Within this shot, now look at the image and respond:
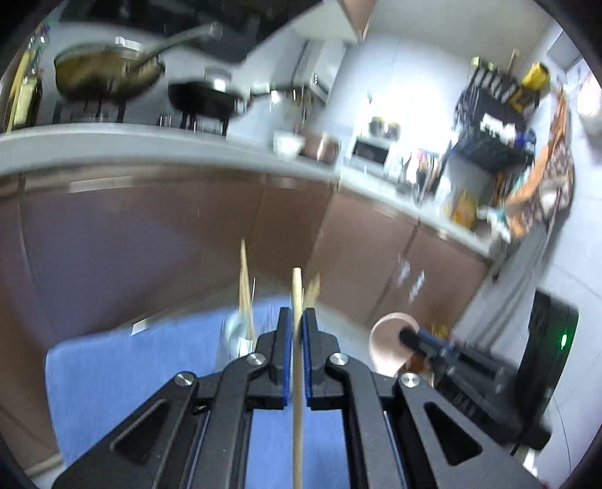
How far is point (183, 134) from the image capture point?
1.031ft

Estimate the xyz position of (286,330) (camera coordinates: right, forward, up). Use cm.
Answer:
(-0.5, 10.4, -3.6)

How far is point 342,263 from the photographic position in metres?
1.205

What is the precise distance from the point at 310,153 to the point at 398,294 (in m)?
1.001

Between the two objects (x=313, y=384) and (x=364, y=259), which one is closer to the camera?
(x=313, y=384)

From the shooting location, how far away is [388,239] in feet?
3.489

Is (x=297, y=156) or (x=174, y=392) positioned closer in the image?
(x=174, y=392)

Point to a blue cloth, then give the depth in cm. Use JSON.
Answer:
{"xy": [131, 376], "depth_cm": 25.8}

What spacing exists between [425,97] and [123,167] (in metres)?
1.840

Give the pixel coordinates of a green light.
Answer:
[564,340]

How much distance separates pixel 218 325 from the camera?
1.455ft

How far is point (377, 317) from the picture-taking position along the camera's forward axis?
1179 mm

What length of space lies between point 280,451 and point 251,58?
1472 millimetres

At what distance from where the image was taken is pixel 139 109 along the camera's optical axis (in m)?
0.585

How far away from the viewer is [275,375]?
0.253 ft

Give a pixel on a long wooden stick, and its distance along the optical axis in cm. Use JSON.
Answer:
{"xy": [297, 394], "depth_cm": 11.1}

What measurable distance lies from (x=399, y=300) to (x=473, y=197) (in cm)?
93.6

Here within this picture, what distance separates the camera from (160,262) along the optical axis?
39.8 centimetres

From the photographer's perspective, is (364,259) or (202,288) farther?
(364,259)

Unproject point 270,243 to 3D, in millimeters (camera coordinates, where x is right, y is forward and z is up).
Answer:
(-95, 790, 35)
